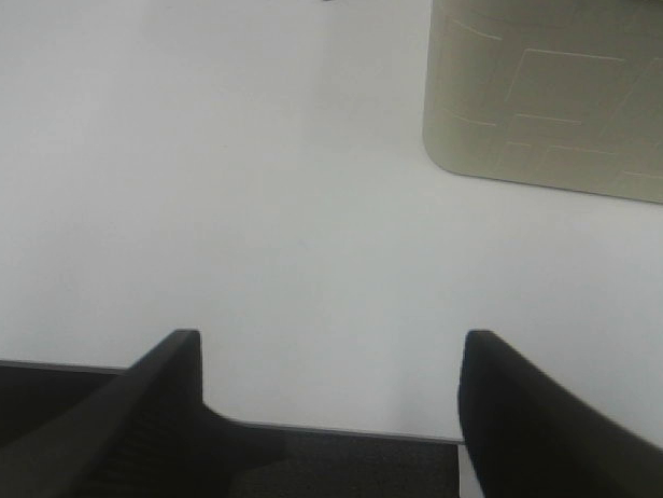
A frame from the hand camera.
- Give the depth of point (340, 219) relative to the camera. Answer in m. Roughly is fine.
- Approximately 0.36 m.
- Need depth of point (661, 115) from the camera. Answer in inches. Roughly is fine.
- Approximately 11 in.
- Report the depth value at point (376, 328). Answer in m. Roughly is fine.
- Approximately 0.33 m.
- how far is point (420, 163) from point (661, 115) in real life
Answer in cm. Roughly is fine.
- Approximately 15 cm.
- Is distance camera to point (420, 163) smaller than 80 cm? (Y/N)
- Y.
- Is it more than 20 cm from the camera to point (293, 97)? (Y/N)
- Y.
